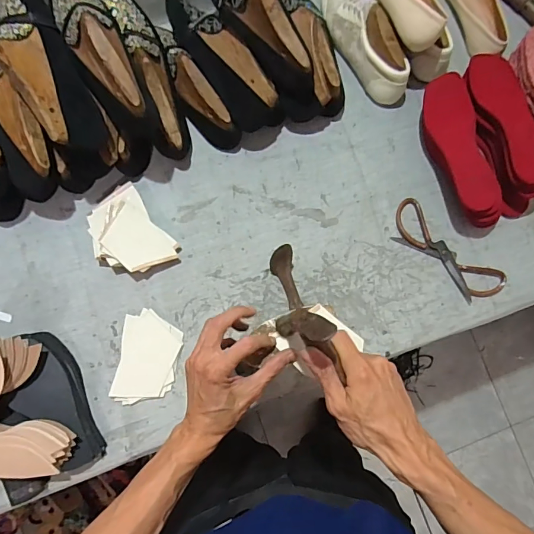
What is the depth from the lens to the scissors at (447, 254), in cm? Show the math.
Opposite edges: (395, 211), (495, 295)
Physical size across the line of sight: about 21.7 cm
Size in pixels = sqrt((495 - 395)^2 + (295 - 211)^2) = 131 px
Focal length: about 410 px
Depth = focal length * physical size / size in pixels = 410 * 21.7 / 131 = 67.9 cm
